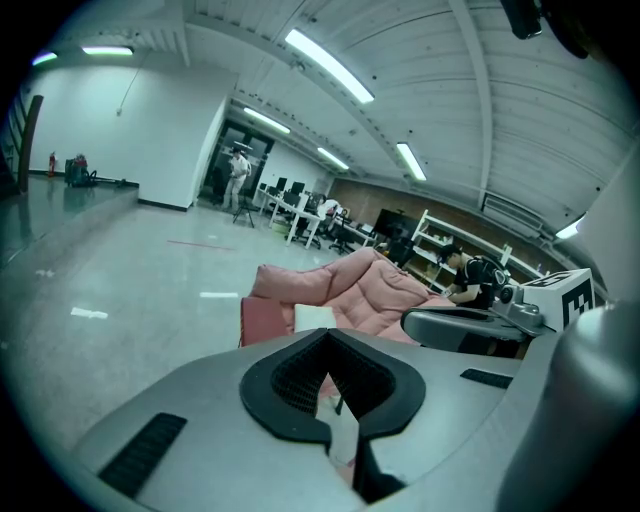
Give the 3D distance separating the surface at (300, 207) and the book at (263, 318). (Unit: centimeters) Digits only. 245
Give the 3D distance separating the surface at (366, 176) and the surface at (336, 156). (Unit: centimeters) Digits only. 135
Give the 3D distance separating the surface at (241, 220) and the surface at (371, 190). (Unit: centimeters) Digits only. 401
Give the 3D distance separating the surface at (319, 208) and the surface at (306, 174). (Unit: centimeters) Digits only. 271
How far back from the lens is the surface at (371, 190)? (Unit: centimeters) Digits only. 466
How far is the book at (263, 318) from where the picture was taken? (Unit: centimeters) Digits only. 56
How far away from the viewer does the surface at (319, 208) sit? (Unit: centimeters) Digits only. 303
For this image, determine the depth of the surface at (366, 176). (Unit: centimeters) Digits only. 480
